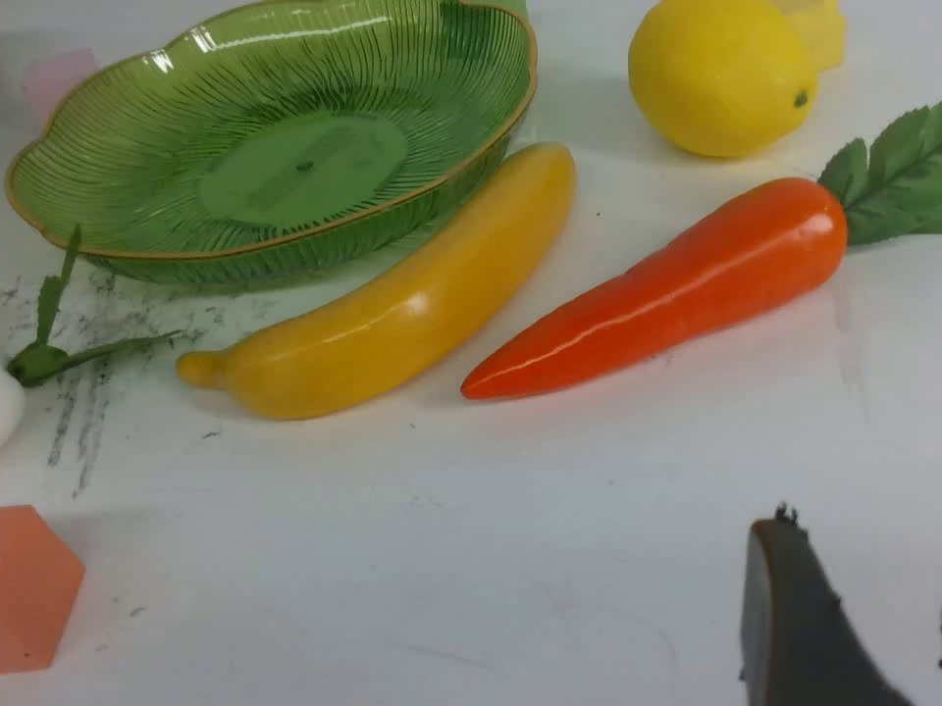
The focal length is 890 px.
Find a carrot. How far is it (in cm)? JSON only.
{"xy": [760, 251], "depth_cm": 30.2}
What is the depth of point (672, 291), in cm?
30.2
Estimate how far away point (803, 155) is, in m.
0.39
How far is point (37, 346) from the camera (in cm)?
35.5
